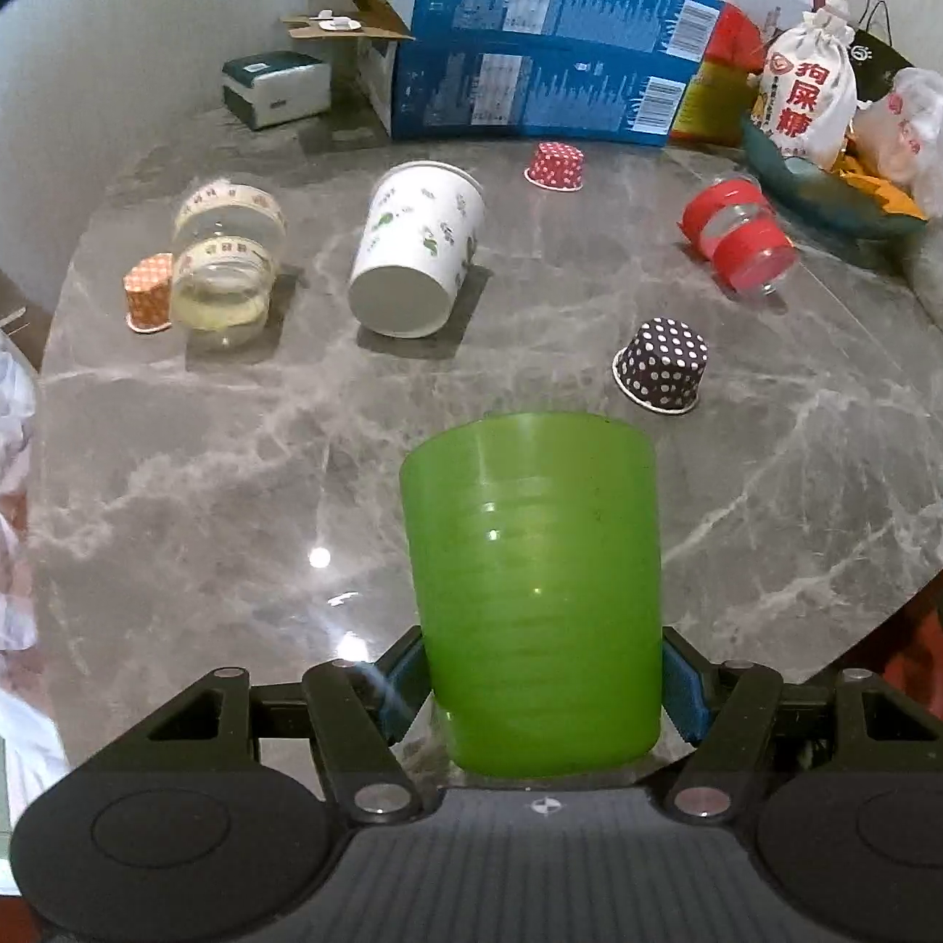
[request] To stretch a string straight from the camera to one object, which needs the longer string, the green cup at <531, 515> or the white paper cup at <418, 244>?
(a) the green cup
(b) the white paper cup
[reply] b
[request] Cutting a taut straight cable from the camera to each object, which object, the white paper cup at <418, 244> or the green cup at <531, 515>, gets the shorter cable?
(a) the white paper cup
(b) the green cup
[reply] b
